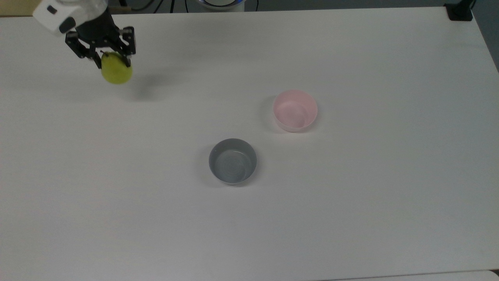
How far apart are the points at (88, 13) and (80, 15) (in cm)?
1.5
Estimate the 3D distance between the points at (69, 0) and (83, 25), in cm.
6.3
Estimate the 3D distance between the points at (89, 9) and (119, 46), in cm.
14.1
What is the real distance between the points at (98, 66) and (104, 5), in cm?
19.4
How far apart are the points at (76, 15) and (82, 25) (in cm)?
4.5
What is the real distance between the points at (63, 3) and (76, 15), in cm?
2.6
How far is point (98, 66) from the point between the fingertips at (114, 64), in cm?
3.6
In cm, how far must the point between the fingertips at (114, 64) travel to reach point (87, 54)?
6.5
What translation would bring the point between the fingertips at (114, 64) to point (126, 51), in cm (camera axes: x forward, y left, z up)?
-4.4, -4.5, 1.9
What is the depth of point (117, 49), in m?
0.749
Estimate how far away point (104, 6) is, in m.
0.643
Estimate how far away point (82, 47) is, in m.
0.764
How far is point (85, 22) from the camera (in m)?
0.651
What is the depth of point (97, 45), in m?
0.739
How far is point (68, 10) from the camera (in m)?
0.600
